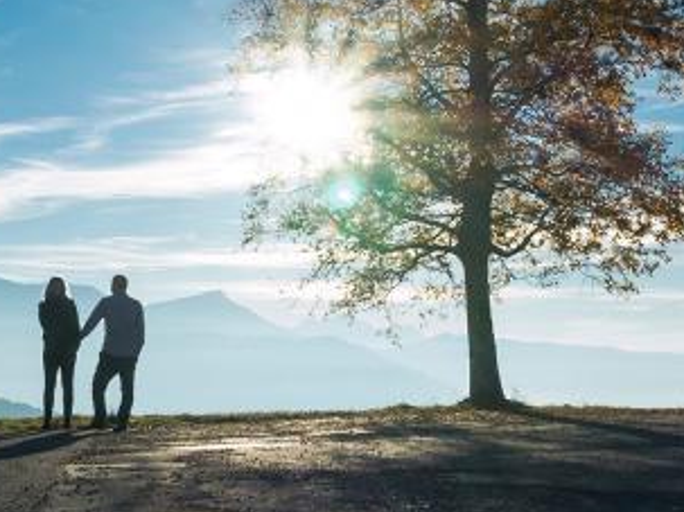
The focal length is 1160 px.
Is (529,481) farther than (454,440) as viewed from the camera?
No

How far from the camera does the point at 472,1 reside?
27.5 meters

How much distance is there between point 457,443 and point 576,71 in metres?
12.0

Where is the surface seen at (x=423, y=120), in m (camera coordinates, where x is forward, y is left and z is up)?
(26.38, -1.85, 3.08)

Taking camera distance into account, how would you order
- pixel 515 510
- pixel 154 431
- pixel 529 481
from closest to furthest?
1. pixel 515 510
2. pixel 529 481
3. pixel 154 431

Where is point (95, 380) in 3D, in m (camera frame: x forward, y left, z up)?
(21.56, 4.58, -2.31)

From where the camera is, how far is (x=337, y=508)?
9725 mm

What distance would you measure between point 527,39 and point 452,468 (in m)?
14.7

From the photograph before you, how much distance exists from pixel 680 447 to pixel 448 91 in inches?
537

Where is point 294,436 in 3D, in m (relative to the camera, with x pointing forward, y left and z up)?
(18.02, 0.74, -2.81)

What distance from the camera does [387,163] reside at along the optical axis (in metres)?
27.5

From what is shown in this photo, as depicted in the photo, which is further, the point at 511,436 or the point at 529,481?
the point at 511,436

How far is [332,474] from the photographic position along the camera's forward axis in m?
12.0

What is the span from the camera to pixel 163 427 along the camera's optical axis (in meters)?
22.0

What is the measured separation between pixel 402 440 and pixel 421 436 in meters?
0.80

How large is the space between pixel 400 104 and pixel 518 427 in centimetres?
1024

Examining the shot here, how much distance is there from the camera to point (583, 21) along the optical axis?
24952mm

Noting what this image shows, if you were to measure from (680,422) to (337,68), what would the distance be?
12060 mm

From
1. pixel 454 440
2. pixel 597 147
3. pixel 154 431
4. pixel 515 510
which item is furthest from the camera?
pixel 597 147

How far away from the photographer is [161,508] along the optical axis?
977 centimetres

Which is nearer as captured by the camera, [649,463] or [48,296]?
[649,463]

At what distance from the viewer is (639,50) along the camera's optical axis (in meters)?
25.7

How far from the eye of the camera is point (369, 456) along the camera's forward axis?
13932mm
